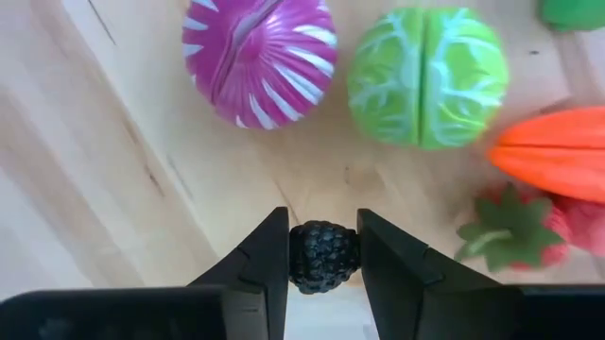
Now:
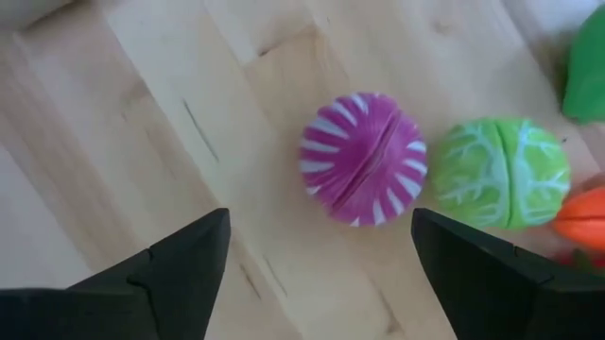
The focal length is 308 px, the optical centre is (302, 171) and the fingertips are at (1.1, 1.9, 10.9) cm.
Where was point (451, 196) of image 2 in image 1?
[355, 102]
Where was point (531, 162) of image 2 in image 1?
[451, 64]
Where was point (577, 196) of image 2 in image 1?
[524, 121]
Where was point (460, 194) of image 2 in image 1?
[364, 99]
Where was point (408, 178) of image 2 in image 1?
[294, 72]
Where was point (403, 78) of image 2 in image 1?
out of view
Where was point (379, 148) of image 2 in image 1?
[250, 27]
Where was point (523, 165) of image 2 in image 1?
[439, 67]
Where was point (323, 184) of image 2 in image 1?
[200, 72]
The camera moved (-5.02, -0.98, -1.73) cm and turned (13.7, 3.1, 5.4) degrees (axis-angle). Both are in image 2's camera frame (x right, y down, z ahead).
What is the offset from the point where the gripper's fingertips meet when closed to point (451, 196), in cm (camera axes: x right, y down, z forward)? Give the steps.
Same point in image 1: (355, 102)
Lens distortion: small
Corrected for the turn = (355, 102) rotated by (-13.7, -3.1, -5.4) degrees = (334, 173)
Parallax in x = 334 − 451 = -117 px
Pixels from centre = 334 − 302 = 32 px
Depth = (focal length × move right − pixels from centre × move ahead) / parallax = (308 × (-5.02) − 32 × (-1.73)) / (-117) = (-1546.16 − (-55.36)) / (-117) = -1490.8 / (-117) = 12.7 cm
Right of the camera = (x − centre x) × depth / focal length = (451 − 302) × 12.7 / 308 = 6.1 cm
Down from the camera = (y − centre y) × depth / focal length = (196 − 171) × 12.7 / 308 = 1.0 cm
From the fingertips = (right, down, depth) − fingertips = (6.1, 1.0, 12.7) − (1.1, 1.9, 10.9) = (5.0, -0.9, 1.8) cm
Between the fingers? no
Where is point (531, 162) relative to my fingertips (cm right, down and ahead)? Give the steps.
Same point in image 1: (451, 64)
Lens distortion: small
Corrected for the turn = (451, 64) rotated by (-13.7, -3.1, -5.4) degrees = (417, 131)
Parallax in x = 417 − 531 = -114 px
Pixels from centre = 417 − 302 = 115 px
Depth = (focal length × move right − pixels from centre × move ahead) / parallax = (308 × (-5.02) − 115 × (-1.73)) / (-114) = (-1546.16 − (-198.95)) / (-114) = -1347.21 / (-114) = 11.8 cm
Right of the camera = (x − centre x) × depth / focal length = (531 − 302) × 11.8 / 308 = 8.8 cm
Down from the camera = (y − centre y) × depth / focal length = (162 − 171) × 11.8 / 308 = -0.3 cm
From the fingertips = (right, down, depth) − fingertips = (8.8, -0.3, 11.8) − (1.1, 1.9, 10.9) = (7.7, -2.2, 0.9) cm
Between the fingers? no
